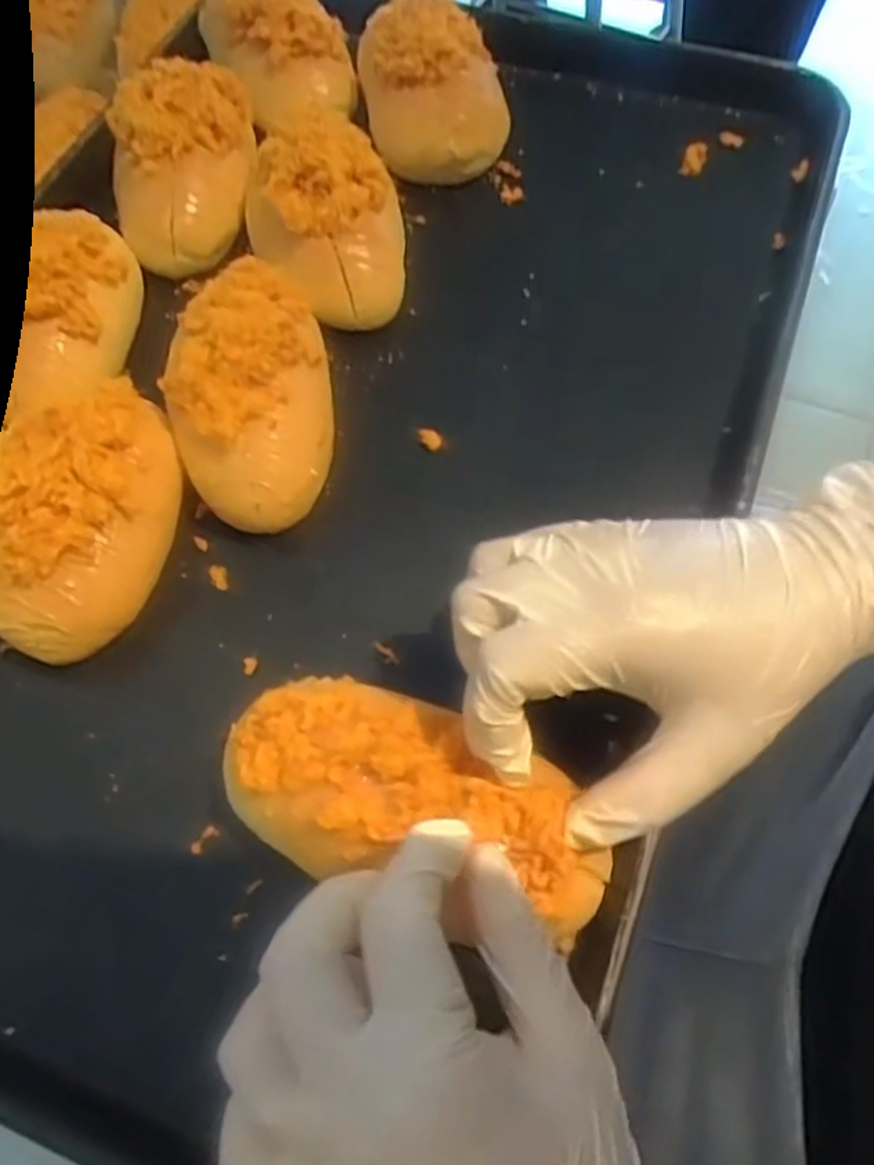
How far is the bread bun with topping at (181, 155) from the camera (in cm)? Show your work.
Edges: (172, 57), (190, 277)
Real size ≈ 12.2 cm
Size in the image = √((190 − 172)² + (277 − 57)²) = 221 px
Focal length ≈ 840 px
Distance = focal length × real size / size in the image = 840 × 12.2 / 221 = 46.4 cm
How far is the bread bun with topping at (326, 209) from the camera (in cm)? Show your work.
Edges: (324, 112), (324, 325)
Real size ≈ 11.0 cm
Size in the image = 325 − 112 = 213 px
Distance = focal length × real size / size in the image = 840 × 11.0 / 213 = 43.4 cm
